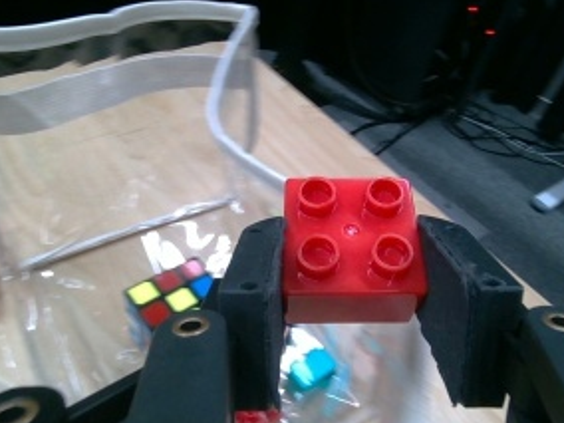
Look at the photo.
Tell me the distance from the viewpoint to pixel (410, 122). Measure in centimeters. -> Looks like 182.9 cm.
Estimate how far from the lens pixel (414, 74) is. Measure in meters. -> Estimated at 1.656 m.
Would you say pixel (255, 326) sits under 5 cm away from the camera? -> No.
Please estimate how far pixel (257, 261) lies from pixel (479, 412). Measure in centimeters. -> approx 32.6 cm
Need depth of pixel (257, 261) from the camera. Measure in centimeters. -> It's 8.2 cm away.
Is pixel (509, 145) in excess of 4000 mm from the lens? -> No.
